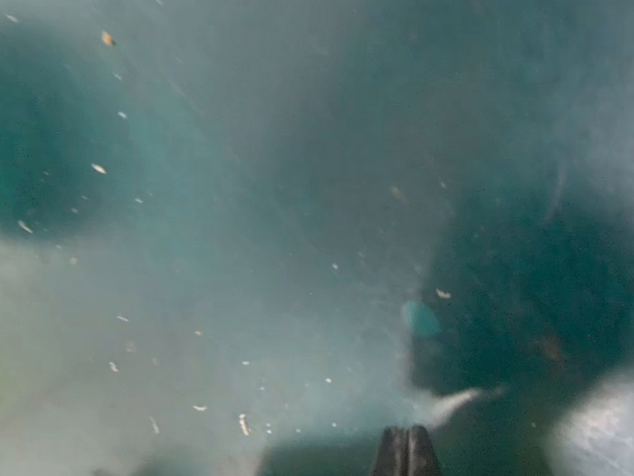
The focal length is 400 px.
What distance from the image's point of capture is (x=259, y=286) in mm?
122

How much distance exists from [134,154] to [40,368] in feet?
0.45

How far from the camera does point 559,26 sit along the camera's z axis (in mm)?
61

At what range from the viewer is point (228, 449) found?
161 mm

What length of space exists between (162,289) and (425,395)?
0.302ft

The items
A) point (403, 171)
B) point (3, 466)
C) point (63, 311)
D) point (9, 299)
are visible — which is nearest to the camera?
point (403, 171)

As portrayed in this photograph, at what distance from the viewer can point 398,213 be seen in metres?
0.09

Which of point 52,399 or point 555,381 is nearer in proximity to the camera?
point 555,381

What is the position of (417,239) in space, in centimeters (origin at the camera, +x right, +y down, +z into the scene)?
(2.4, 0.0, 8.9)

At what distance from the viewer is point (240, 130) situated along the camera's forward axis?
106 millimetres

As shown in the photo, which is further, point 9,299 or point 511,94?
point 9,299

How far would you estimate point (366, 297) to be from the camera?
0.337 ft

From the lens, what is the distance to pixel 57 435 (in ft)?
0.78

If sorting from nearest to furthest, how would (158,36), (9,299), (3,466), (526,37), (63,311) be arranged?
(526,37) < (158,36) < (63,311) < (9,299) < (3,466)

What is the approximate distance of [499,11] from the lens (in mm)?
65

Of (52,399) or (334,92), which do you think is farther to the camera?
(52,399)

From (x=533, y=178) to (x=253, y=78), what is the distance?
6.7 cm

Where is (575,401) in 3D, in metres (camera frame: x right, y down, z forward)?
(0.058, 0.034, 0.081)

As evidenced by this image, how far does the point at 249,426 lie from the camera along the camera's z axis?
0.15 meters

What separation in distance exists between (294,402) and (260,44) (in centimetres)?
9.7

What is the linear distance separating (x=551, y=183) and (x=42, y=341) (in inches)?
8.58

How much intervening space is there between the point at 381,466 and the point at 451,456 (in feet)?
0.11

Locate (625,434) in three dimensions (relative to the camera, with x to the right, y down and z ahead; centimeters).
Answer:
(6.7, 4.0, 7.7)
